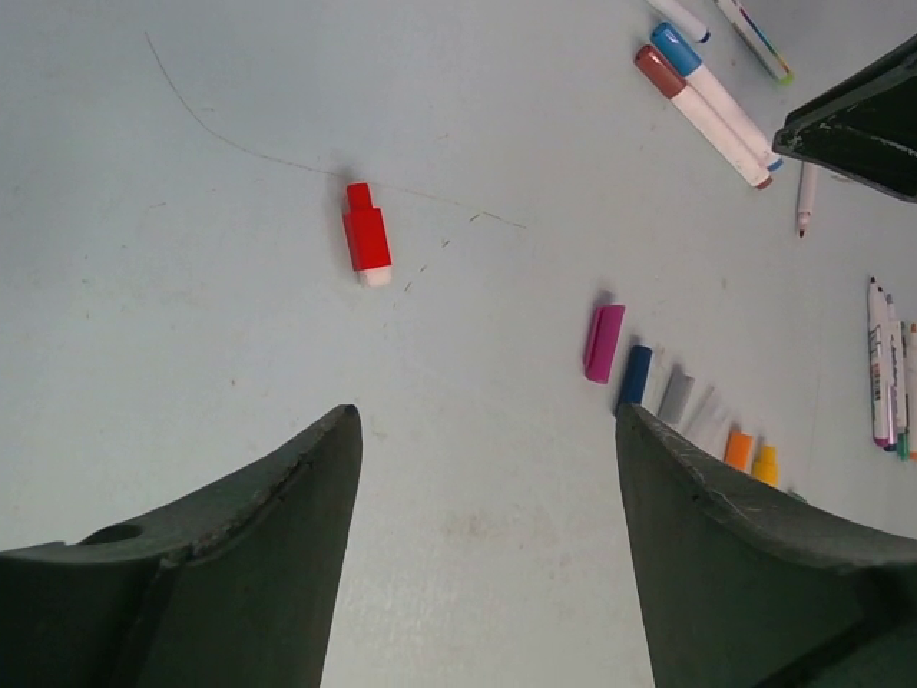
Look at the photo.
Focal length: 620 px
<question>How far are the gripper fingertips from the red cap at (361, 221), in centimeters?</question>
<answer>12.5 cm</answer>
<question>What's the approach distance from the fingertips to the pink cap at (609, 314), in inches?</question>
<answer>5.2 in</answer>
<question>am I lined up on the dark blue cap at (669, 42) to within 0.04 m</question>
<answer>no</answer>
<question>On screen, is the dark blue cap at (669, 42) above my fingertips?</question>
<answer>yes</answer>
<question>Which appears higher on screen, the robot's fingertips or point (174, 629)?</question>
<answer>the robot's fingertips</answer>
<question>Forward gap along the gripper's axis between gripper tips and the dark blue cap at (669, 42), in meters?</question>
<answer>0.258 m</answer>
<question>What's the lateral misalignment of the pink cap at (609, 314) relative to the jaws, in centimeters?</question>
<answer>right by 6.0 cm</answer>
